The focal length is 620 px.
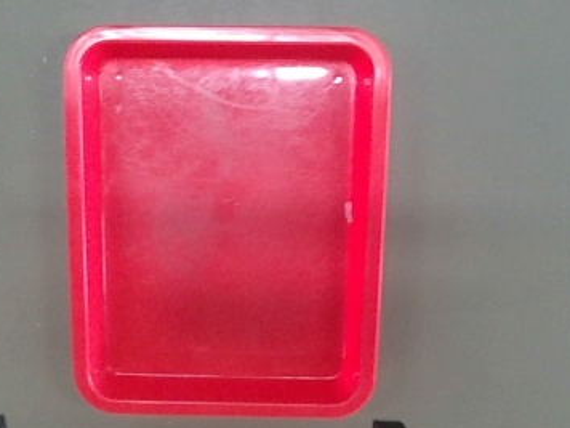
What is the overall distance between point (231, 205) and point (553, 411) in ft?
1.16

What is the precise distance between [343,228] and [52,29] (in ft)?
0.99

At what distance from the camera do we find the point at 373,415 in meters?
0.58

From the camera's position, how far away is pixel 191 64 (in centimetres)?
52.0

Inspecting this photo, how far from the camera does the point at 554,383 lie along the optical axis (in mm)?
587

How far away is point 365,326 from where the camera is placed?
54.5cm

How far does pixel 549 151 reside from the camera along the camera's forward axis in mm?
550

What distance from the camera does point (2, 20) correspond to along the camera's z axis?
507mm

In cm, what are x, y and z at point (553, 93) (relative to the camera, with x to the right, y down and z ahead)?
(22.7, -10.2, 54.2)

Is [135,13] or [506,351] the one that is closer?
[135,13]

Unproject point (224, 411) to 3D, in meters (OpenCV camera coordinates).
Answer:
(-0.054, 0.174, 0.547)

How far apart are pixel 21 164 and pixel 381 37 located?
1.080 feet

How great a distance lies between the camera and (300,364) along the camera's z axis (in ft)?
1.86

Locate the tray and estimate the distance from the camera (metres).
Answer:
(224, 222), 0.545 metres

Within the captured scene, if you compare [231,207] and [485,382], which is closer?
[231,207]

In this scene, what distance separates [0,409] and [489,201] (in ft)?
1.59

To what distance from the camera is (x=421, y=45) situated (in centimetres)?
52.9
